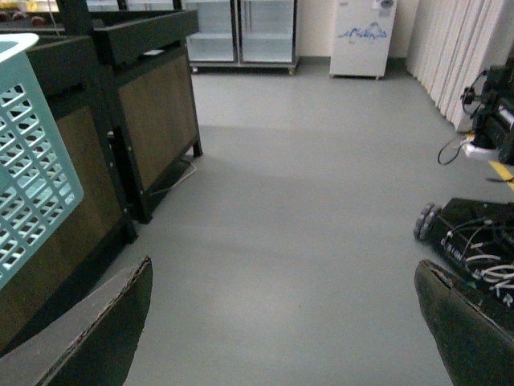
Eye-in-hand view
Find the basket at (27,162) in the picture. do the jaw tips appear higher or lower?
lower

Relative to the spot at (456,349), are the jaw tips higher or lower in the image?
higher

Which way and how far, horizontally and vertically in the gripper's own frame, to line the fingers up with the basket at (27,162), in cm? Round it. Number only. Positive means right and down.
(-25, 6)

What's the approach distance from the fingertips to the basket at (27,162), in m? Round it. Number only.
0.23

